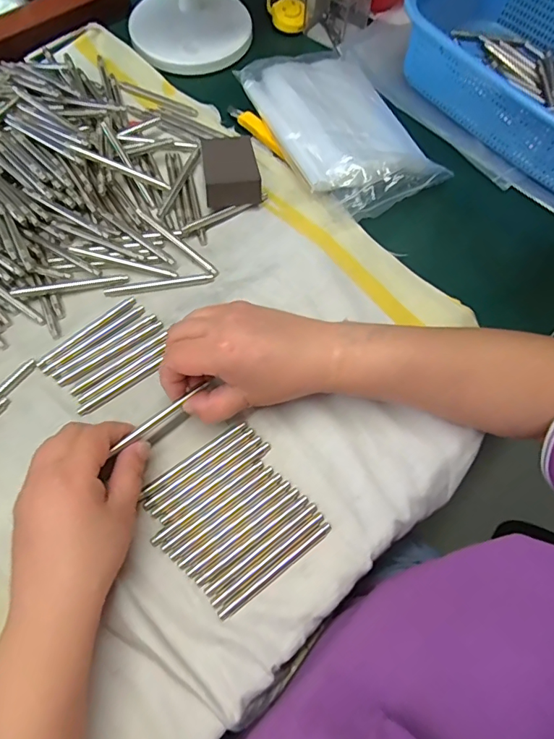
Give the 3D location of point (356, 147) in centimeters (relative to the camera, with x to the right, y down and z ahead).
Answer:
(7.4, -20.6, 43.3)

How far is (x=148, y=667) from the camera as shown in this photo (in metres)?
0.293

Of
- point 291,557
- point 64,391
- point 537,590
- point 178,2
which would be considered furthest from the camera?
point 178,2

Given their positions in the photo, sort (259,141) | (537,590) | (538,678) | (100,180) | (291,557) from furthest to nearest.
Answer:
(259,141), (100,180), (291,557), (537,590), (538,678)

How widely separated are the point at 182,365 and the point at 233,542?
0.423ft

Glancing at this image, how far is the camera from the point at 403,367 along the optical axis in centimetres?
32.0

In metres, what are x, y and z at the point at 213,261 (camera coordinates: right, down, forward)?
(-0.057, -0.097, 0.420)

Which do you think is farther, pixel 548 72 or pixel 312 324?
pixel 548 72

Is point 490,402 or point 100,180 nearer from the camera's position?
point 490,402

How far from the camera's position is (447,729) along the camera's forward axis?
0.711 feet

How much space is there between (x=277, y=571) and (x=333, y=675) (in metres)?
0.071

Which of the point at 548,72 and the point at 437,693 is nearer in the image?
the point at 437,693

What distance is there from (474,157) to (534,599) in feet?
1.364

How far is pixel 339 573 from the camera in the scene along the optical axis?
0.318 metres

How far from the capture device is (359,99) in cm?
47.7

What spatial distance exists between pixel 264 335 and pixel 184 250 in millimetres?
158

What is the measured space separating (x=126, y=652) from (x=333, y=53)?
0.602 m

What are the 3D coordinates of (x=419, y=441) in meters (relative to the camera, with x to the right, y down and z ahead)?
(0.110, 0.056, 0.360)

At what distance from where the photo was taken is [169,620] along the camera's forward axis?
30.6 cm

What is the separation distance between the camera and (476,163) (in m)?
0.474

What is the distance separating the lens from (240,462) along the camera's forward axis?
34.8 cm

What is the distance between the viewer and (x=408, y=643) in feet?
0.855

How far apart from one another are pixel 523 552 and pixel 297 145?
1.253 feet
